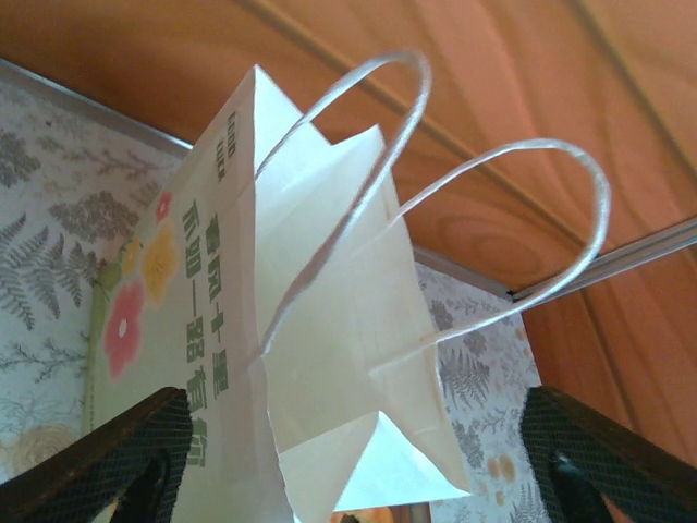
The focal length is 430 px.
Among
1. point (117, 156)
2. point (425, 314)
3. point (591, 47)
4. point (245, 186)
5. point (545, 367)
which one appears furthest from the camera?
point (545, 367)

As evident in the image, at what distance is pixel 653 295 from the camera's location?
0.797m

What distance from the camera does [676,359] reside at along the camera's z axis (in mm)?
741

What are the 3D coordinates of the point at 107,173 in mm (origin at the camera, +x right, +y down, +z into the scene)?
(-241, -86, 420)

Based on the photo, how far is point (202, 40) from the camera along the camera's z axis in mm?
427

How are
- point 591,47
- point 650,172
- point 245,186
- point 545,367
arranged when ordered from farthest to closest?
point 545,367 > point 650,172 > point 591,47 > point 245,186

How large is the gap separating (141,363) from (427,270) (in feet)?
1.861

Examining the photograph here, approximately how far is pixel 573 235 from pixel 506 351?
0.255 m

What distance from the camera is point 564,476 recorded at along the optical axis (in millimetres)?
81

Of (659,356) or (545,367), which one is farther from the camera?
(545,367)

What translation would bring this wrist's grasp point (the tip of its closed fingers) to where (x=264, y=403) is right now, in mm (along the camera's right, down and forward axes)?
(-29, 13, 40)

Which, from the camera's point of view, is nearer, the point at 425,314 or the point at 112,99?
the point at 425,314

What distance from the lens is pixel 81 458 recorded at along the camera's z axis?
6.2 cm

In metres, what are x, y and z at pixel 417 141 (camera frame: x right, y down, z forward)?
(0.092, -0.161, 0.573)

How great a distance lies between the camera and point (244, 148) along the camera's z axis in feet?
0.636

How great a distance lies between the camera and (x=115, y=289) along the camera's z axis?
12.13 inches

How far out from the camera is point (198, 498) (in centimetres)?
17.7

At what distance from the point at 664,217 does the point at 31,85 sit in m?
0.956

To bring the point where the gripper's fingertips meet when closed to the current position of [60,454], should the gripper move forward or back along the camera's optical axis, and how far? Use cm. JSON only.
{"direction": "back", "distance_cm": 3.2}

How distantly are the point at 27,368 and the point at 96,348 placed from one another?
0.174 feet

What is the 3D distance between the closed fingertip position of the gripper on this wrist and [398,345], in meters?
0.131

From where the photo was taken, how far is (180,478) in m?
0.091

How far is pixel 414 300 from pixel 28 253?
320mm

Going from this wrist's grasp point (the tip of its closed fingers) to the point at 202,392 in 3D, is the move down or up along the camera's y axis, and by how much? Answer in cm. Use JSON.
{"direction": "down", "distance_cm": 2.6}

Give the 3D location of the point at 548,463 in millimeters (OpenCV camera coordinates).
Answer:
(40, 40, 84)

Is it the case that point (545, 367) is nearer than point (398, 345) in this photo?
No

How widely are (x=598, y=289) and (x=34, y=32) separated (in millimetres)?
987
